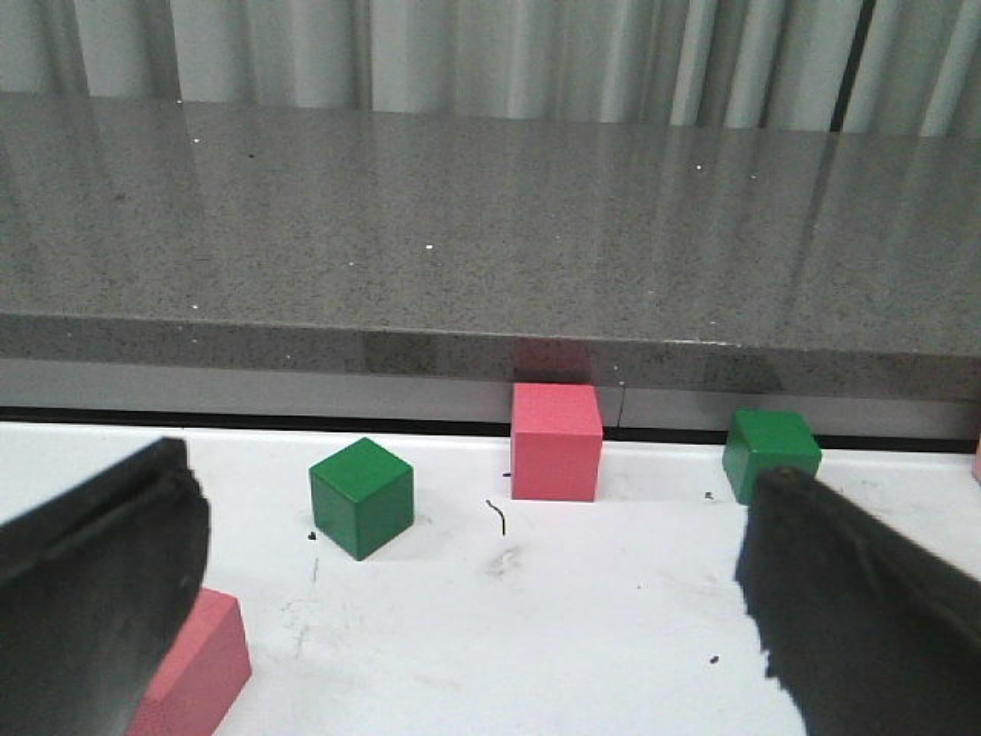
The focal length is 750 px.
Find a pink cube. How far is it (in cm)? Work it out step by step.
Pixel: (557, 425)
Endpoints: (557, 385), (557, 499)
Size in pixels = 499 - 385 = 114 px
Actual size ≈ 8.0 cm
Depth = focal length × actual size / size in pixels = 750 × 8.0 / 114 = 52.6 cm
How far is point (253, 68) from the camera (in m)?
1.105
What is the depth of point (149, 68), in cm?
111.2
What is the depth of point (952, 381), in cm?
55.9
